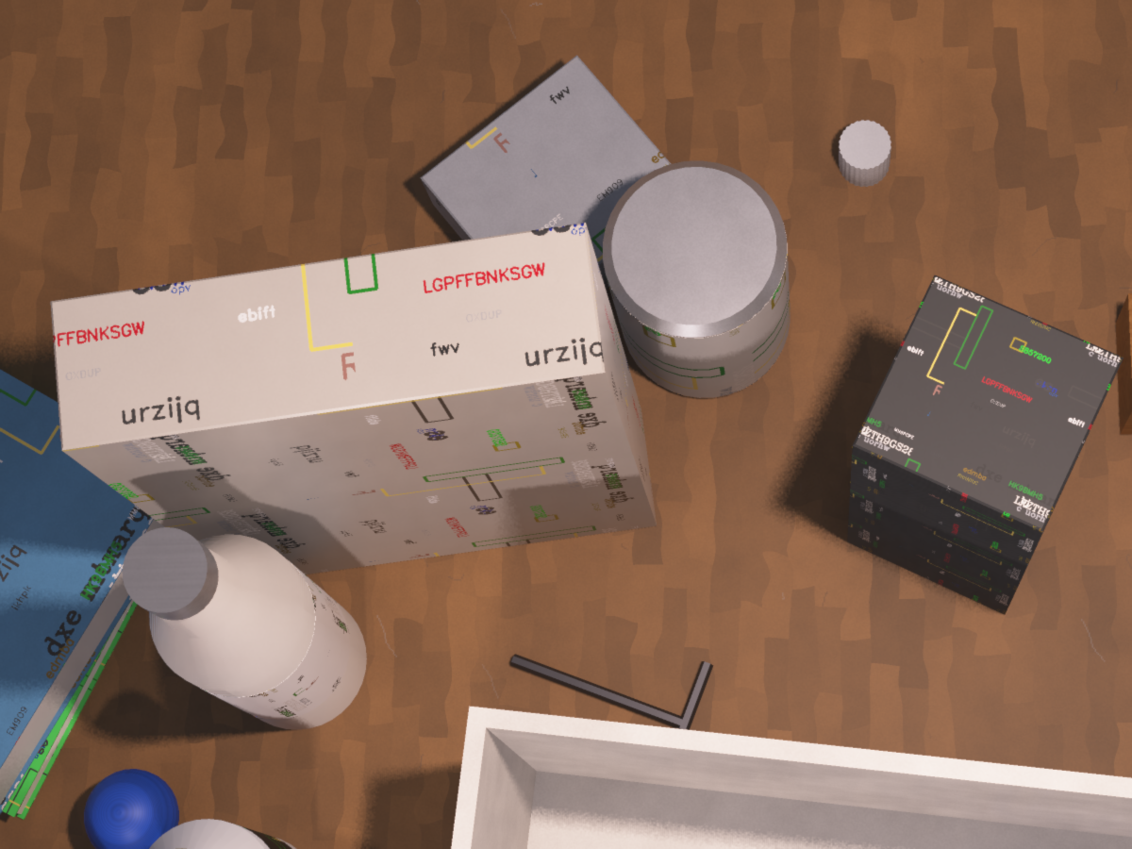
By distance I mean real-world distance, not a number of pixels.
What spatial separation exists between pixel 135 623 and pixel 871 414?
0.37 m

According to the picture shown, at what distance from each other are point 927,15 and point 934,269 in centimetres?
11.9

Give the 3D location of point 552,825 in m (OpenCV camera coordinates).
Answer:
(-0.006, 0.170, 1.070)

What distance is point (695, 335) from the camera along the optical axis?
1005 mm

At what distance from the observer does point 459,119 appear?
1149mm

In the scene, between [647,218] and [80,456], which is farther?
[647,218]

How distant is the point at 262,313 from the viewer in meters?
0.85

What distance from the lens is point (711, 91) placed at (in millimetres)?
1140

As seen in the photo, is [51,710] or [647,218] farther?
[51,710]

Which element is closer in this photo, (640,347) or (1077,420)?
(1077,420)

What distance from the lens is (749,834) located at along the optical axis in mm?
1061

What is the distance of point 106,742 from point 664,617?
24.9 cm

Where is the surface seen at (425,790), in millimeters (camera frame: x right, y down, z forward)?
(-60, 156, 1081)

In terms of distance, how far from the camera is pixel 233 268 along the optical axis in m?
1.14

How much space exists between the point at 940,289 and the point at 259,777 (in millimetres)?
378

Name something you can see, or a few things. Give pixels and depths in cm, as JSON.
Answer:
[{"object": "bottle", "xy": [246, 625], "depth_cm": 93.1}, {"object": "hex key", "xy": [623, 698], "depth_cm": 107.7}]

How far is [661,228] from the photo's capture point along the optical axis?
1013 mm

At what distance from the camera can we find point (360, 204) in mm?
1144
